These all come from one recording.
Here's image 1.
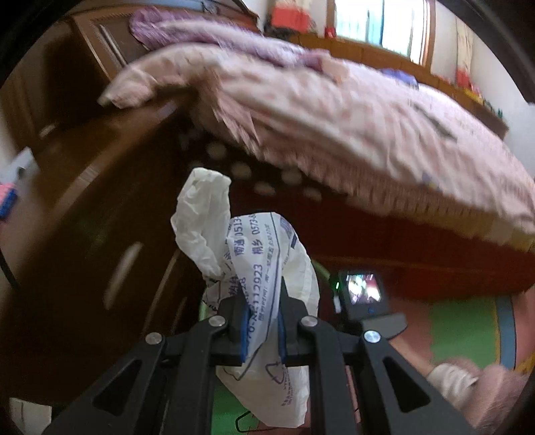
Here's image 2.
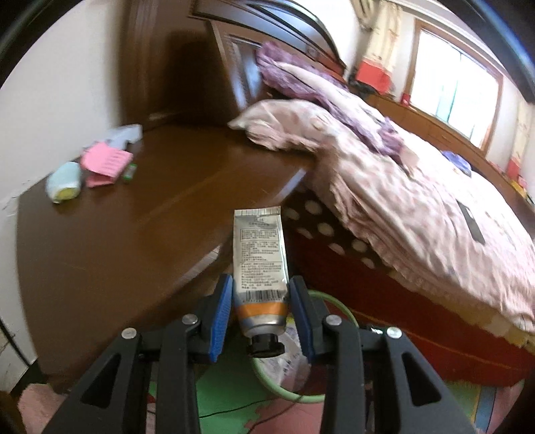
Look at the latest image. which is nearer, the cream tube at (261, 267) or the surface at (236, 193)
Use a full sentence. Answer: Weighing the cream tube at (261, 267) against the surface at (236, 193) for camera distance, the nearer is the cream tube at (261, 267).
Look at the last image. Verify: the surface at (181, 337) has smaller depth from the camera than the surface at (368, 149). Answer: yep
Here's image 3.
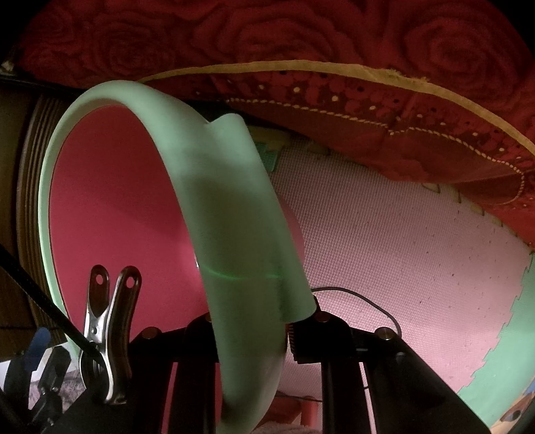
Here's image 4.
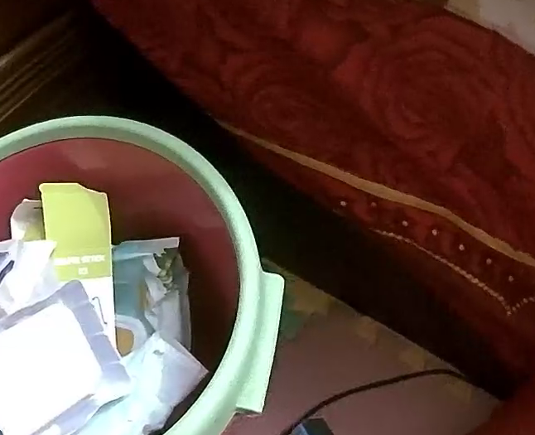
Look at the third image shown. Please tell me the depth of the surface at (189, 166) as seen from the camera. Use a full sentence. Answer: The distance from the camera to the surface at (189, 166) comes out to 6.5 cm.
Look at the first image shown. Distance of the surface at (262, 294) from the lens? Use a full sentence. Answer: Judging by eye, the surface at (262, 294) is 9.0 cm from the camera.
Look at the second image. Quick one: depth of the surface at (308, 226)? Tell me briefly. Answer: The surface at (308, 226) is at a depth of 42.1 cm.
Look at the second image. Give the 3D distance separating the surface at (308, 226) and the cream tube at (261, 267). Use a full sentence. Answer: The actual distance between the surface at (308, 226) and the cream tube at (261, 267) is close to 31.9 cm.
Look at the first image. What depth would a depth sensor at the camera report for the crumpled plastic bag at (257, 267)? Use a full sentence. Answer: The crumpled plastic bag at (257, 267) appears at a camera distance of 9.5 cm.
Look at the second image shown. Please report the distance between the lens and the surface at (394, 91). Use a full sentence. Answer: The estimated depth of the surface at (394, 91) from the camera is 184.1 cm.
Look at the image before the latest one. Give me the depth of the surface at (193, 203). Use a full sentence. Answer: Relative to the camera, the surface at (193, 203) sits at a depth of 6.5 cm.
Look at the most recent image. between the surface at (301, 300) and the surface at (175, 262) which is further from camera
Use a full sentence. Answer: Checking the surface at (301, 300) against the surface at (175, 262), the farther from the camera turns out to be the surface at (301, 300).
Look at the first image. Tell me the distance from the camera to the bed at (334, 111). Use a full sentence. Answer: The z-distance from the camera to the bed at (334, 111) is 25.0 cm.
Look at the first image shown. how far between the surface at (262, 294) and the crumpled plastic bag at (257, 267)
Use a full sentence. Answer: The direct distance between the surface at (262, 294) and the crumpled plastic bag at (257, 267) works out to 1.3 cm.
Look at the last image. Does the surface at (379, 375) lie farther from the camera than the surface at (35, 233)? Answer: yep
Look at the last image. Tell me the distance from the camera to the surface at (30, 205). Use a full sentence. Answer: From the lens, the surface at (30, 205) is about 30.9 cm away.
